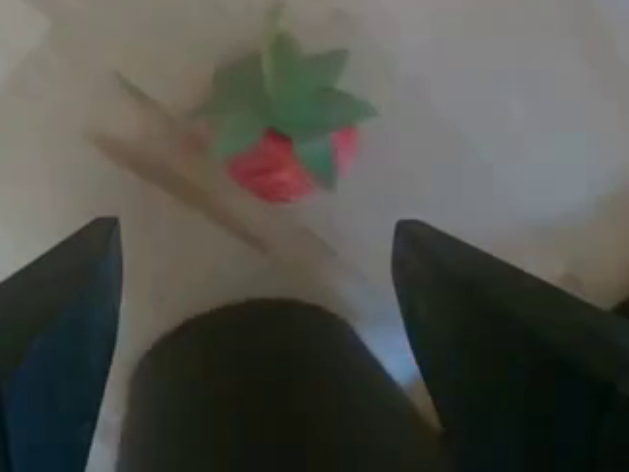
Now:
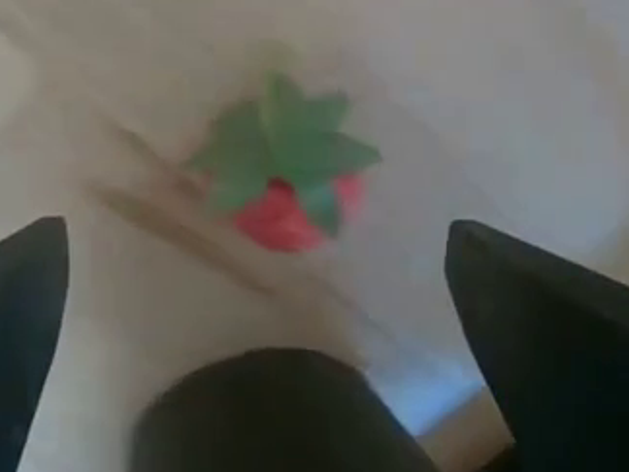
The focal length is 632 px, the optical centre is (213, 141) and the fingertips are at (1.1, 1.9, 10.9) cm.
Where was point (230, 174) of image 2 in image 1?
[230, 126]
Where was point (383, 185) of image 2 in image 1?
[378, 139]
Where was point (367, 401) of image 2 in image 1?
[354, 354]
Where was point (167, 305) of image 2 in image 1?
[166, 255]
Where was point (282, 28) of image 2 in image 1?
out of view
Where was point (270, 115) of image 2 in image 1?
[271, 70]
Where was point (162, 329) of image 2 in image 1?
[157, 276]
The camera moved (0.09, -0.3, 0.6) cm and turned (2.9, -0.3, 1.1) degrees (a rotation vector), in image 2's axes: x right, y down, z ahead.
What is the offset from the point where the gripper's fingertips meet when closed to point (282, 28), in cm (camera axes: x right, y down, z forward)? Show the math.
In image 1: out of view, so can't triangulate
Depth by eye ≈ 13.1 cm
Right of the camera = (x - centre x) * depth / focal length = (282 - 213) * 13.1 / 632 = 1.4 cm
Down from the camera = (y - centre y) * depth / focal length = (28 - 141) * 13.1 / 632 = -2.3 cm
Offset = (right, down, depth) - fingertips = (1.4, -2.3, 13.1) - (1.1, 1.9, 10.9) = (0.3, -4.2, 2.2) cm
Between the fingers? no
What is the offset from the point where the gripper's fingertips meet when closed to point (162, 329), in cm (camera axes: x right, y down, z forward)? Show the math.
In image 1: (157, 276)
Lens distortion: small
With the camera's turn undone = (157, 276) rotated by (-2.9, 0.3, -1.1) degrees = (163, 311)
Parallax in y = 311 - 329 = -18 px
Pixels from centre = 311 - 141 = 170 px
Depth = (focal length * move down - pixels from centre * move ahead) / parallax = (632 * (-0.3) - 170 * 0.6) / (-18) = (-189.6 - 102) / (-18) = -291.6 / (-18) = 16.2 cm
Right of the camera = (x - centre x) * depth / focal length = (162 - 213) * 16.2 / 632 = -1.3 cm
Down from the camera = (y - centre y) * depth / focal length = (329 - 141) * 16.2 / 632 = 4.8 cm
Offset = (right, down, depth) - fingertips = (-1.3, 4.8, 16.2) - (1.1, 1.9, 10.9) = (-2.4, 2.9, 5.3) cm
Between the fingers? no
